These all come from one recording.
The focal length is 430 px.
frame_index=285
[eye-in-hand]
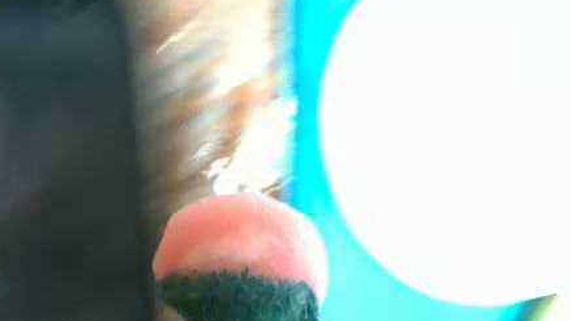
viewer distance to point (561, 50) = 25 cm
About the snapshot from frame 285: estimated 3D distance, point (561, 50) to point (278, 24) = 16 cm
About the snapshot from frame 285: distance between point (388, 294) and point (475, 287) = 5 cm
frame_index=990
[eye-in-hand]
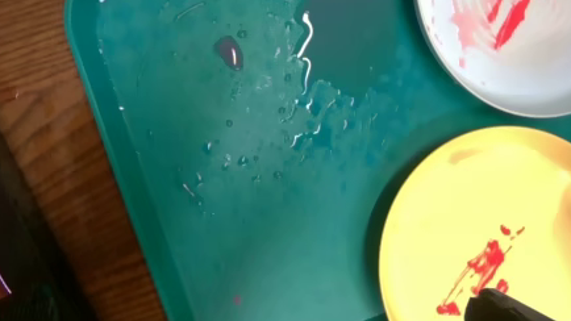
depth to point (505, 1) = 31 cm
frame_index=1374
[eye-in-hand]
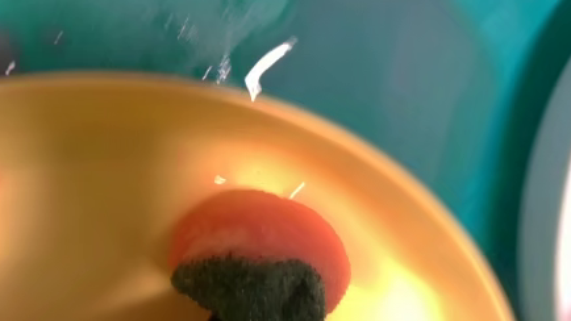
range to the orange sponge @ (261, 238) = 8 cm
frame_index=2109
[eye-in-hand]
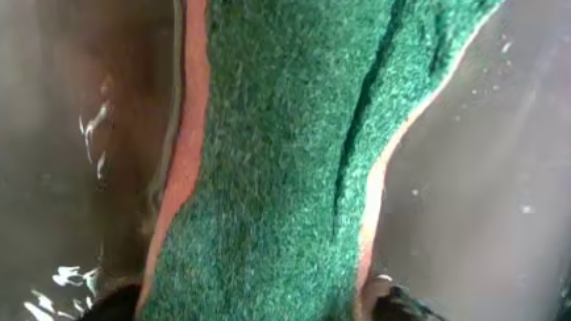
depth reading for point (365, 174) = 7 cm
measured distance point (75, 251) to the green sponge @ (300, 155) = 5 cm
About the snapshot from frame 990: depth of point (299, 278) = 30 cm
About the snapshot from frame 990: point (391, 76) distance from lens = 30 cm
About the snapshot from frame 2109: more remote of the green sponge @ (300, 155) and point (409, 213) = Point (409, 213)
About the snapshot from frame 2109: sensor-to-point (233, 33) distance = 7 cm
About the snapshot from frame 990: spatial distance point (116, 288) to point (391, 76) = 23 cm
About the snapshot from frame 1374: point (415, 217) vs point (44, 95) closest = Point (44, 95)
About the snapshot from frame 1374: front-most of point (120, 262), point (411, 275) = Point (120, 262)
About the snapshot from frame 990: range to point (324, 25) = 29 cm
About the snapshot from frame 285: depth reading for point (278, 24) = 22 cm
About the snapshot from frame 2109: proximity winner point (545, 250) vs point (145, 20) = Point (145, 20)
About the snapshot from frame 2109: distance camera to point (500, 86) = 9 cm
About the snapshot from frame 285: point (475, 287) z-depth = 23 cm
